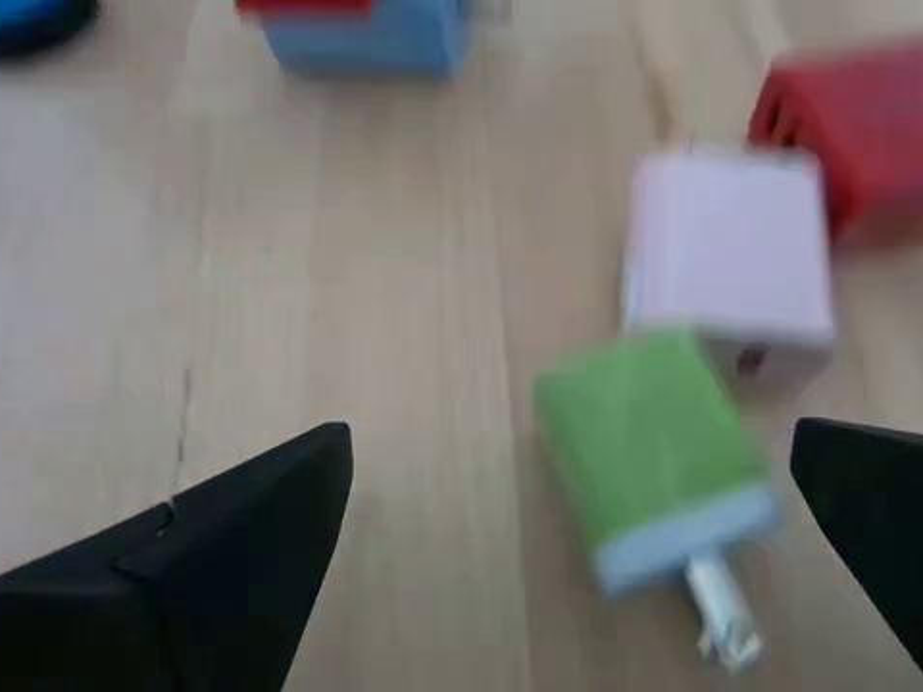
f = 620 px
Input: Which way in the image would the red block located at 920,127 need to slide to cover the white block located at 723,245, right or left?
Output: left
Input: If a detector's box for the white block located at 723,245 landed squarely on the red block located at 920,127, is the box displaced to the left or right of where it belongs?
Output: right
Input: If a waterline drawn on the image rose steadily from its bottom edge, which of the red block located at 920,127 or the white block located at 723,245 would it reach first?
Output: the white block
Input: With a dark bar growing down from the image's top, would the red block located at 920,127 stay uncovered longer than the white block located at 723,245?
Output: no
